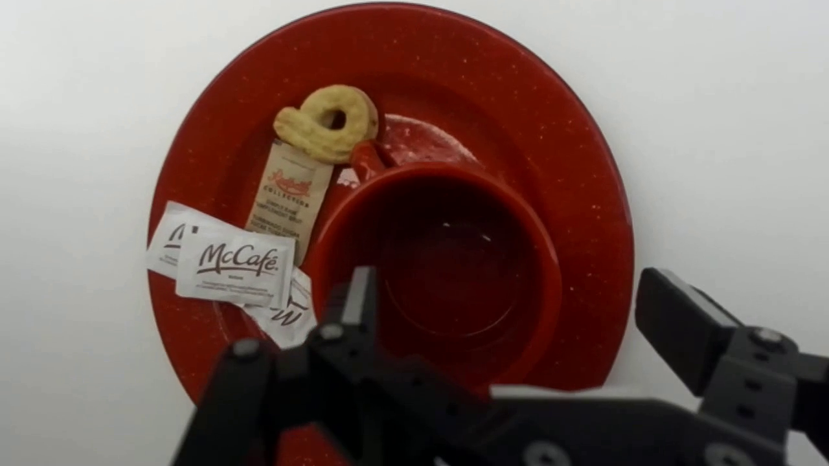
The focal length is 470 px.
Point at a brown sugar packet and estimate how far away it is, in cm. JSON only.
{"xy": [295, 175], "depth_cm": 26.8}
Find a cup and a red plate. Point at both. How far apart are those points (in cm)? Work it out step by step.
Cup: at (432, 222), depth ≈ 25.2 cm
Red plate: at (450, 78), depth ≈ 23.9 cm
Difference across the image ≈ 7.3 cm
Depth difference = 25.2 - 23.9 = 1.3 cm
Distance = sqrt(difference across the image^2 + depth difference^2) = sqrt(7.3^2 + 1.3^2) = 7.4 cm
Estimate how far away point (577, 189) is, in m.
0.22
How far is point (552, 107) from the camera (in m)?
0.22
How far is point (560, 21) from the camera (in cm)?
23.6
